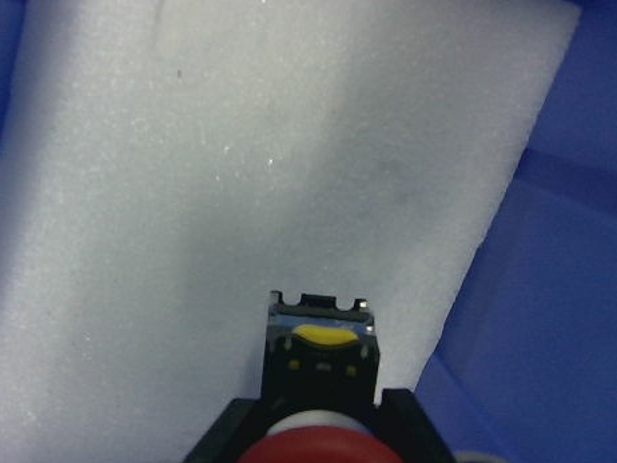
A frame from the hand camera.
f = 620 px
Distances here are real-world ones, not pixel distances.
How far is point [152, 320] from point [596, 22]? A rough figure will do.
177 mm

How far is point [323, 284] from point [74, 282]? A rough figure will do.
86 mm

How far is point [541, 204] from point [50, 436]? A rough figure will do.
188 mm

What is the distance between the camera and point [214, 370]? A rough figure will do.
224 mm

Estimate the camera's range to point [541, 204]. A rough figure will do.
204 mm

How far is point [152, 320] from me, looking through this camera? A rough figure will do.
215 mm

